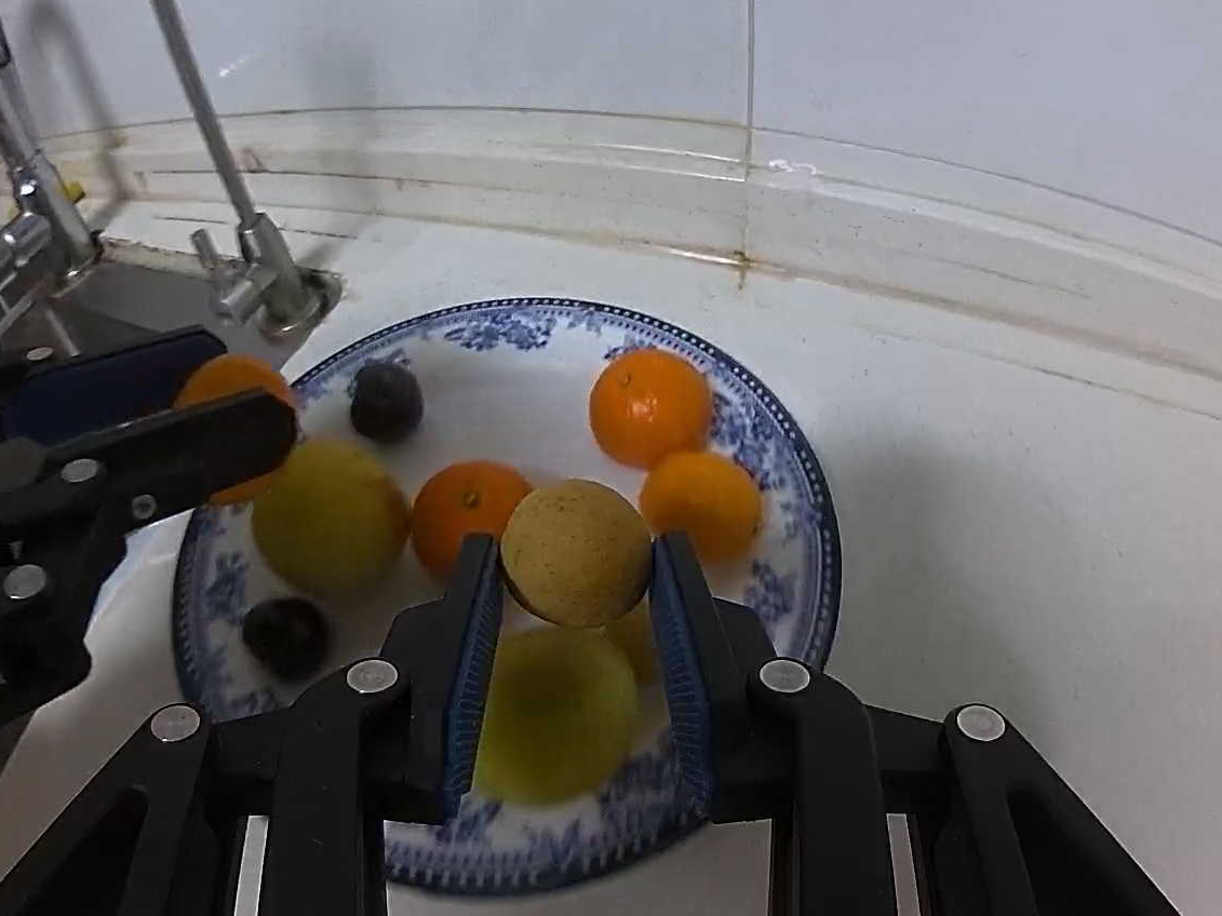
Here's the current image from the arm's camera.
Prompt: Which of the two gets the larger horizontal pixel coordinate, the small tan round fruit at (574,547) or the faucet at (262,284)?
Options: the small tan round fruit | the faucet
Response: the small tan round fruit

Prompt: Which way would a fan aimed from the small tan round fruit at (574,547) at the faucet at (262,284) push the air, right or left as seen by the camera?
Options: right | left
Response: left

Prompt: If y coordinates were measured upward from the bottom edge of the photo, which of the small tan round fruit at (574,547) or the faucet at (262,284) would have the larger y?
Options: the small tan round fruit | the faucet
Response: the faucet

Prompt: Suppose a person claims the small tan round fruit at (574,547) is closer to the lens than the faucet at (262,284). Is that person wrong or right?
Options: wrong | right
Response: right

